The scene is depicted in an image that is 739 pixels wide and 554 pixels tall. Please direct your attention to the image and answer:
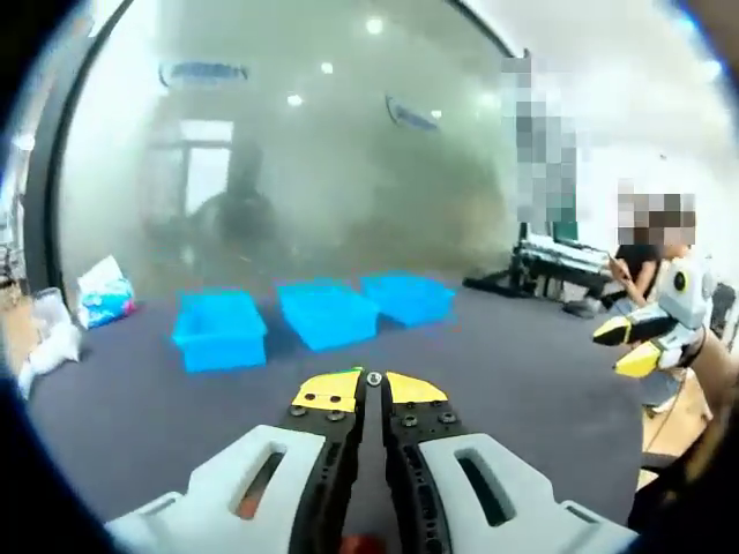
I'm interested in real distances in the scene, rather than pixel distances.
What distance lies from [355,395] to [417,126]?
2.639 feet

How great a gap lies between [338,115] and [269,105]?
184 mm

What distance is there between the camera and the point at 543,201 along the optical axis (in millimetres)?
799

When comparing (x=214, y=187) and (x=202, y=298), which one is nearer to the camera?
(x=202, y=298)

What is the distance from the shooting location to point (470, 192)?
2.991ft

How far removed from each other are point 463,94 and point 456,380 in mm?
1049

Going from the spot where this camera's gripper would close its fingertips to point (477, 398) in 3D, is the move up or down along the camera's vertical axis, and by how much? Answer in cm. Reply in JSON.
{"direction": "down", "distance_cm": 9.7}

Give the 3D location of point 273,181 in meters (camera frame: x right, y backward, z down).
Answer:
(-0.232, -0.490, -0.191)

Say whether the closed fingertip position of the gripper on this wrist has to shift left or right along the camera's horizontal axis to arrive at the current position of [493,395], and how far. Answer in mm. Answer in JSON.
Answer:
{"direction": "right", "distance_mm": 137}

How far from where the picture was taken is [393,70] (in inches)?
23.36

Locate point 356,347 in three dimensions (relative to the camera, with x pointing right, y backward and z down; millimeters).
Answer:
(-30, -340, 116)

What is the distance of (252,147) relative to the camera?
1.445 feet

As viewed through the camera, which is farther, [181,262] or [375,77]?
[375,77]

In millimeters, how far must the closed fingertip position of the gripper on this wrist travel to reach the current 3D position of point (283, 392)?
164

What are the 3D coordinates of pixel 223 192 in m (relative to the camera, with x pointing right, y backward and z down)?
(-0.325, -0.428, -0.159)

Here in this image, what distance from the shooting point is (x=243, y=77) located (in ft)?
1.216

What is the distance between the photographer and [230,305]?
346mm

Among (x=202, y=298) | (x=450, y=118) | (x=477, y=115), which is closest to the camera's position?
(x=202, y=298)

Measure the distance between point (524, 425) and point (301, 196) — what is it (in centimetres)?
58.6

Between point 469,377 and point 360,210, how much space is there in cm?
49.7

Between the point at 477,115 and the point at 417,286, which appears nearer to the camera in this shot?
the point at 417,286

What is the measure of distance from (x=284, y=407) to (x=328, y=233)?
45.8 centimetres

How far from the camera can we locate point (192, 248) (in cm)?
41.1

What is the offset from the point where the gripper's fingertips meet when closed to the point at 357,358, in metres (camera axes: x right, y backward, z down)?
(-0.024, -0.189, 0.072)

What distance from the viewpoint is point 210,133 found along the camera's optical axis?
37.4cm

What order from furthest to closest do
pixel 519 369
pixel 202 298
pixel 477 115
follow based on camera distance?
pixel 477 115
pixel 202 298
pixel 519 369

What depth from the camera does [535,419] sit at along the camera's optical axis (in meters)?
0.181
